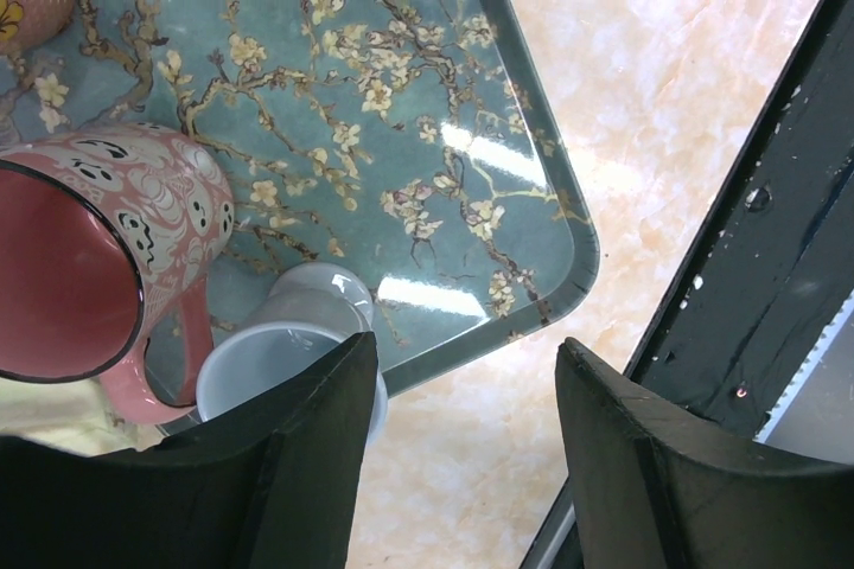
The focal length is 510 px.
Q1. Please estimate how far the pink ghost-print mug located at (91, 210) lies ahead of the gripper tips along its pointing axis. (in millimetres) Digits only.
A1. 48

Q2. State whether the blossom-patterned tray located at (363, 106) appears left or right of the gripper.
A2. left

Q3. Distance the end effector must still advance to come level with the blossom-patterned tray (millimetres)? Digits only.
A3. 174

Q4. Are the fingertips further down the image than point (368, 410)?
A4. no

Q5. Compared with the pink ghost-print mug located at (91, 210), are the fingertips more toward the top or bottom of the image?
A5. bottom

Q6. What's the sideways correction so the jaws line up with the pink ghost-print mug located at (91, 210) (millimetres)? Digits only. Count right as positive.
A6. -125

